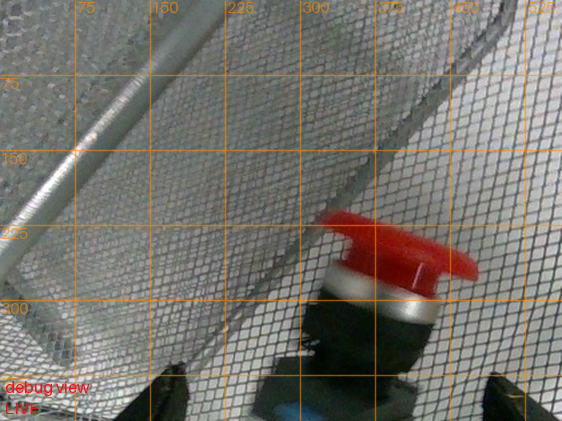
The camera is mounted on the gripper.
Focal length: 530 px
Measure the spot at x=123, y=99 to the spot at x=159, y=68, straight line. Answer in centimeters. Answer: 0.8 centimeters
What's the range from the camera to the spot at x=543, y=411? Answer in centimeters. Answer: 8.4 centimeters
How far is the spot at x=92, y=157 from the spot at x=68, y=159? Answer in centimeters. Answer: 0.4 centimeters
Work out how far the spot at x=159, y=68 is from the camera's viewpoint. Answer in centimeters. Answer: 9.0 centimeters
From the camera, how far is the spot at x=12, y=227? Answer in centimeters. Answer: 9.2 centimeters
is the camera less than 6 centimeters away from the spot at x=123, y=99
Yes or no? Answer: no
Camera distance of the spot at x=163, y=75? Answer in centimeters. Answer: 9.0 centimeters
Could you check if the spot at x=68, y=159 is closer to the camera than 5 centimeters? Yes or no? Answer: no
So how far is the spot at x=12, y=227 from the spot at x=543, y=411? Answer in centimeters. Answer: 9.5 centimeters
